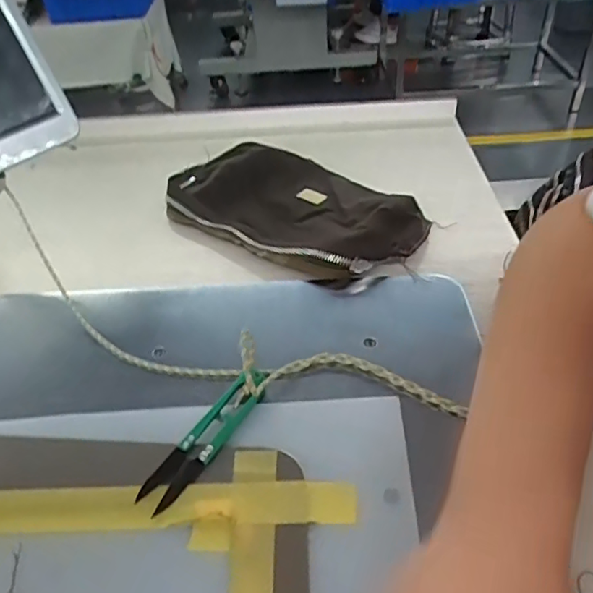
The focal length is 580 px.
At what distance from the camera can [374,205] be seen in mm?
519

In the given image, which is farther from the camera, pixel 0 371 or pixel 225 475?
pixel 0 371

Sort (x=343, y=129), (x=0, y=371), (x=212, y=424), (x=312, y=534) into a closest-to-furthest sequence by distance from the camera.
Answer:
(x=312, y=534) < (x=212, y=424) < (x=0, y=371) < (x=343, y=129)

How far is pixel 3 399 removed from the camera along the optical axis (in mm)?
384

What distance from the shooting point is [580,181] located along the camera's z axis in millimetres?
715

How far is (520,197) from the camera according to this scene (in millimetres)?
958

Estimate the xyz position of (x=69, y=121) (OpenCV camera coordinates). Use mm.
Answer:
(-190, -146, 480)

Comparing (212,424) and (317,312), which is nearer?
(212,424)

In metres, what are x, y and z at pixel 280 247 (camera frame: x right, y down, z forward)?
(-0.013, -0.041, 0.485)

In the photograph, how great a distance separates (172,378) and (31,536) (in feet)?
0.405

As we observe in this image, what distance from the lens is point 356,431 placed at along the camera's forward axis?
35.5 centimetres

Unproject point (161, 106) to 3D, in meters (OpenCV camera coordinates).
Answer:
(-0.547, -0.769, 2.333)

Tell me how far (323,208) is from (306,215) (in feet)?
0.060

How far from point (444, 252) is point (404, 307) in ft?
0.305

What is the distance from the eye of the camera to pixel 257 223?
539mm

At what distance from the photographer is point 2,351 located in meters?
0.417

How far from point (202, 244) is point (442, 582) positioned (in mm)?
366

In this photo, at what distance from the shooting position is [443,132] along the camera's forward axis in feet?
2.193

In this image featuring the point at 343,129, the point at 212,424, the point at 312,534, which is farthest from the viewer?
the point at 343,129

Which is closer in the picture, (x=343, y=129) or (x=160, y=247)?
(x=160, y=247)

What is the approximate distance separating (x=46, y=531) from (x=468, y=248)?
1.241ft

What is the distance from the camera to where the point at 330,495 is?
0.320 meters

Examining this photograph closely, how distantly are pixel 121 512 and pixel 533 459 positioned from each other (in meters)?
0.219
